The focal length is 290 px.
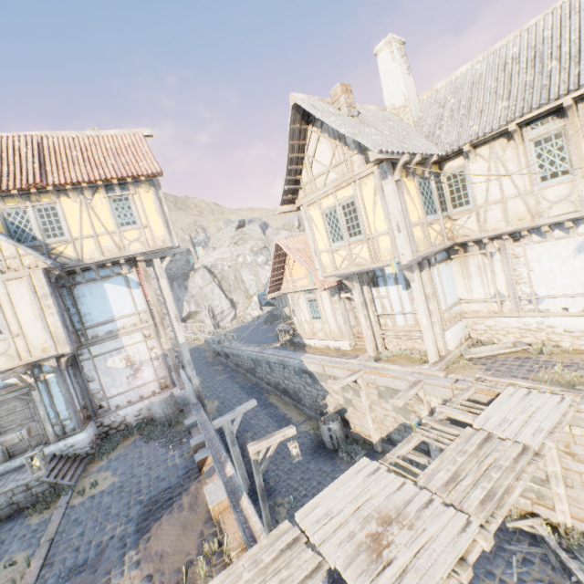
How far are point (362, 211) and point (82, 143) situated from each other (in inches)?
489

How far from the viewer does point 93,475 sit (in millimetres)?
9438

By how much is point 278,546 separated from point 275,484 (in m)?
7.27

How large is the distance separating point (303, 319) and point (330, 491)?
37.4 ft

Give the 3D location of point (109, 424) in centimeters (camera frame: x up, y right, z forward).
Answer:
(-532, -733, 1170)

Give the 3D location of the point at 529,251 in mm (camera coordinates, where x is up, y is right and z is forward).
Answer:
(1309, 7664, 9414)

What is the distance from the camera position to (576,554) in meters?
6.68

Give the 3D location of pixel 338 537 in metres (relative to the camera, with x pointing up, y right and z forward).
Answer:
(-4.12, 0.77, 4.89)

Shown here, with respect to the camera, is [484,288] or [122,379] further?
[122,379]

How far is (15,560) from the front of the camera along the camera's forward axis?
260 inches

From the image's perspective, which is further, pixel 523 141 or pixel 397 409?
pixel 397 409

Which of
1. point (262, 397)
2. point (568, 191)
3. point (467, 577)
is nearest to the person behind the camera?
point (467, 577)

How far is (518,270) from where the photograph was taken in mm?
9781

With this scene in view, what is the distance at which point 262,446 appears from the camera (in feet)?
28.1

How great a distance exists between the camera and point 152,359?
12.7 metres

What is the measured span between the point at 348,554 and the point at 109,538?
18.3 feet

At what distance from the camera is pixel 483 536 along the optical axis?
434 cm

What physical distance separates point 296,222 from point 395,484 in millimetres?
44759

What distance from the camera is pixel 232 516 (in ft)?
19.9

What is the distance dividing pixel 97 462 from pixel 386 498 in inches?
399

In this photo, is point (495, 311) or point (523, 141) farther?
point (495, 311)

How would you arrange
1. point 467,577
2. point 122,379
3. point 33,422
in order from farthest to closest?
point 122,379 → point 33,422 → point 467,577

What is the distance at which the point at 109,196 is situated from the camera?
1164 centimetres
